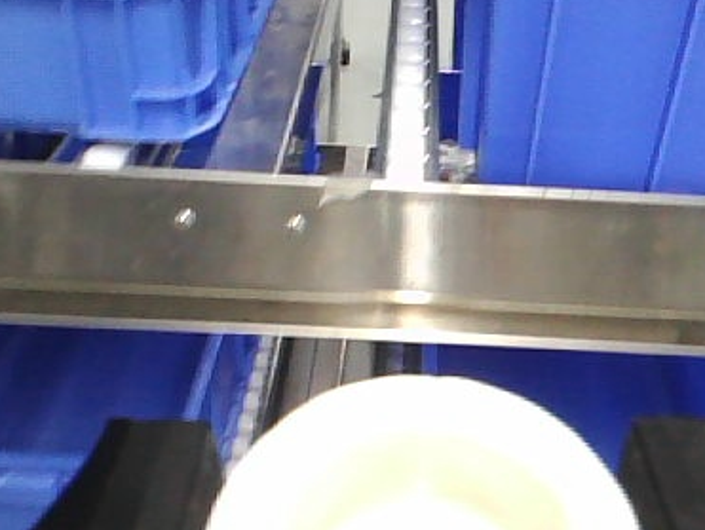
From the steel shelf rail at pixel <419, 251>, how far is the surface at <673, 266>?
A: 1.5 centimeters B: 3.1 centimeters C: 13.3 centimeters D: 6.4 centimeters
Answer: C
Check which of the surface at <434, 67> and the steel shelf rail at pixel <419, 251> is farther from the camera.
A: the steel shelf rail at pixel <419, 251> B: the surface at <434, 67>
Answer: B
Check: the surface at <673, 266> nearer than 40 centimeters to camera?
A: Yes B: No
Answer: B
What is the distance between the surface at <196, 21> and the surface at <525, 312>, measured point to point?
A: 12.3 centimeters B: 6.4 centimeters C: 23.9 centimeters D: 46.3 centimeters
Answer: C
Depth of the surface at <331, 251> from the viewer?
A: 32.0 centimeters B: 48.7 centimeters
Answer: B
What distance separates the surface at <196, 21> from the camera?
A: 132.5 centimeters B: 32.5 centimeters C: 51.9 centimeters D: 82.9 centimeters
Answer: C
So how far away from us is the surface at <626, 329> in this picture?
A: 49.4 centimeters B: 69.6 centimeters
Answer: A
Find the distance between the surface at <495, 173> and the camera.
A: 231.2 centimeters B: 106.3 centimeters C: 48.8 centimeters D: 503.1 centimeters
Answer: C
